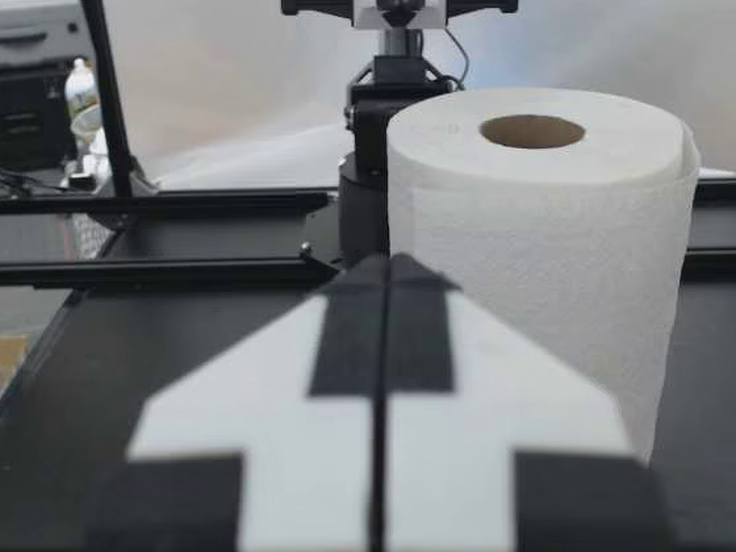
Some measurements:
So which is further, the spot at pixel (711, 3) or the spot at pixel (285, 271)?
Measured from the camera, the farther of the spot at pixel (711, 3) and the spot at pixel (285, 271) is the spot at pixel (711, 3).

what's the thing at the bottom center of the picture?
it's a black and white robot gripper with its two fingers together.

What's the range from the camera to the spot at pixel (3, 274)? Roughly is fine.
The spot at pixel (3, 274) is at a depth of 84 cm.

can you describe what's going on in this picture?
a black and white gripper with its fingers closed points out over a black tabletop, with a white paper towel roll standing just beyond it on the right. behind that is another black and white robot arm, along with black rails running across the table. the backdrop is a pale sheet-like surface, and there's some clutter off to the left.

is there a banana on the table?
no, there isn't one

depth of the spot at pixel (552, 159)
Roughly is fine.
Looking through the camera, the spot at pixel (552, 159) is about 34 cm away.

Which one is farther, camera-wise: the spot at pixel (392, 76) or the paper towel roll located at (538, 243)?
Of the spot at pixel (392, 76) and the paper towel roll located at (538, 243), the camera is farther from the spot at pixel (392, 76).

